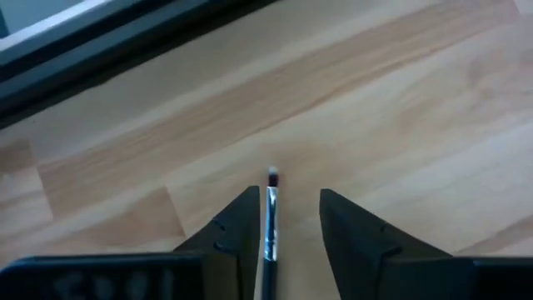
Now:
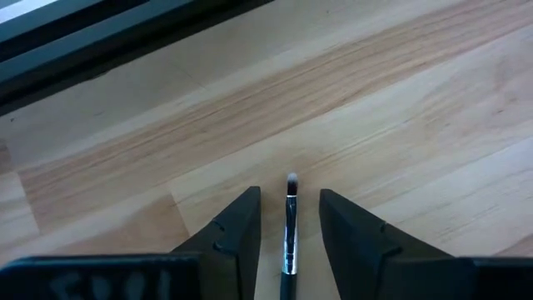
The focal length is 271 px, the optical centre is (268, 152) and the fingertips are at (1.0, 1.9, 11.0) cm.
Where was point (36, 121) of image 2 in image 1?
[52, 122]
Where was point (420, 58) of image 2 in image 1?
[395, 58]
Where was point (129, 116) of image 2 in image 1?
[132, 116]
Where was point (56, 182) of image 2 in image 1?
[69, 175]
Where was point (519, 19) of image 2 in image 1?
[487, 20]
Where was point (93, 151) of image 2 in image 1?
[101, 147]
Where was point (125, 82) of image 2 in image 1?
[129, 86]
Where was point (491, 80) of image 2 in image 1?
[465, 78]
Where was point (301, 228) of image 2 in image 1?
[283, 218]
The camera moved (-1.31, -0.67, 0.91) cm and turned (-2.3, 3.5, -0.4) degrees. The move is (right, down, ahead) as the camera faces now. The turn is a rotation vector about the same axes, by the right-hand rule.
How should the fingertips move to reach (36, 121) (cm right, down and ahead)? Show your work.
In image 1: (52, 122)
Lens distortion: small
Without the rotation = (52, 122) rotated by (2.3, -3.5, 0.4) degrees = (22, 107)
Shift in x = 22 - 36 = -14 px
Pixels from centre = 22 - 268 = -246 px
Depth = (focal length * move right - pixels from centre * move ahead) / shift = (271 * (-1.31) - (-246) * 0.91) / (-14) = (-355.01 - (-223.86)) / (-14) = -131.15 / (-14) = 9.4 cm
Right of the camera ≈ -8.2 cm
Down from the camera ≈ -1.1 cm
From the fingertips = (right, down, depth) - fingertips = (-8.2, -1.1, 9.4) - (1.0, 1.9, 11.0) = (-9.2, -3.0, -1.6) cm
If I closed now, would that point be between the fingertips? no
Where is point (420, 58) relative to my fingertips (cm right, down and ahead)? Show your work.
In image 1: (395, 58)
Lens distortion: small
Without the rotation = (395, 58) rotated by (2.3, -3.5, 0.4) degrees = (378, 49)
Shift in x = 378 - 420 = -42 px
Pixels from centre = 378 - 268 = 110 px
Depth = (focal length * move right - pixels from centre * move ahead) / shift = (271 * (-1.31) - 110 * 0.91) / (-42) = (-355.01 - 100.1) / (-42) = -455.11 / (-42) = 10.8 cm
Right of the camera = (x - centre x) * depth / focal length = (420 - 268) * 10.8 / 271 = 6.1 cm
Down from the camera = (y - centre y) * depth / focal length = (58 - 152) * 10.8 / 271 = -3.7 cm
From the fingertips = (right, down, depth) - fingertips = (6.1, -3.7, 10.8) - (1.0, 1.9, 11.0) = (5.1, -5.6, -0.2) cm
If I closed now, would that point be between the fingertips? no
